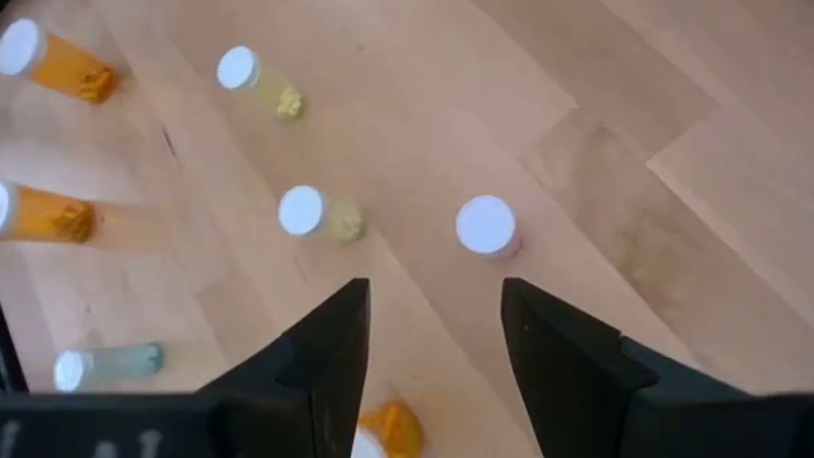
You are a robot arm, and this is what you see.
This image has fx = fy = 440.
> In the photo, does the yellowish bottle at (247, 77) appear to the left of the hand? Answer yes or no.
yes
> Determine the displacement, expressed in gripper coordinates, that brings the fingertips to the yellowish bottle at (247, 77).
left by 9.8 cm / up by 4.4 cm / forward by 17.4 cm
